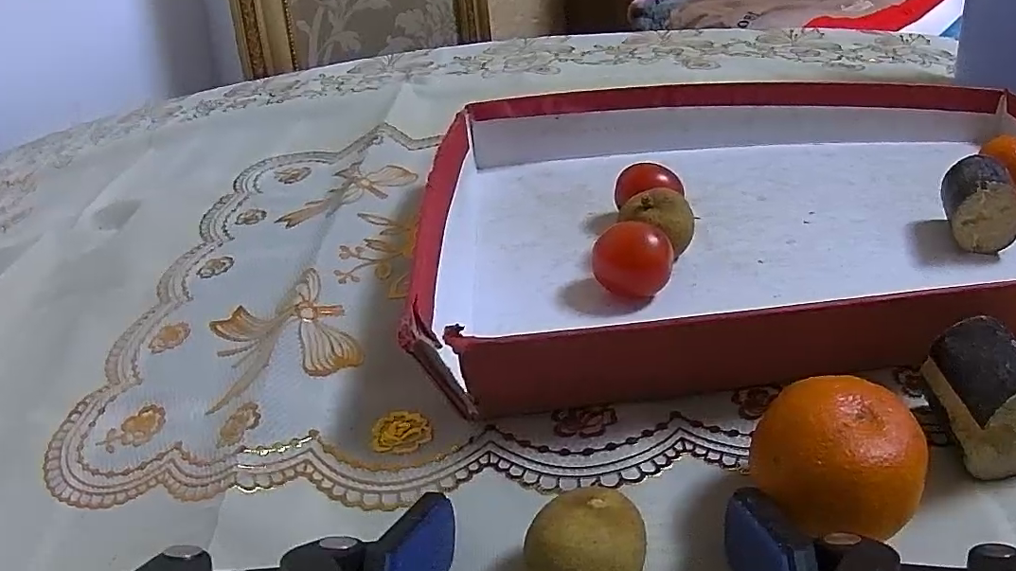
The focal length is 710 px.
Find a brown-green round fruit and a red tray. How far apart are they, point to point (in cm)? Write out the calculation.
Brown-green round fruit: pixel (585, 551), depth ≈ 14.0 cm
Red tray: pixel (834, 338), depth ≈ 19.2 cm
Gap across the image ≈ 8.2 cm
Depth gap = 19.2 - 14.0 = 5.2 cm
Distance = √(gap across the image² + depth gap²) = √(8.2² + 5.2²) = 9.7 cm
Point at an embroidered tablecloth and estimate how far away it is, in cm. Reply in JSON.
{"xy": [124, 324], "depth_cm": 25.5}
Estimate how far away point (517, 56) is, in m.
0.558
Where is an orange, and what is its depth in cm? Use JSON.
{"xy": [839, 456], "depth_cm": 14.5}
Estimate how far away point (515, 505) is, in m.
0.178
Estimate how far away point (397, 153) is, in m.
0.368
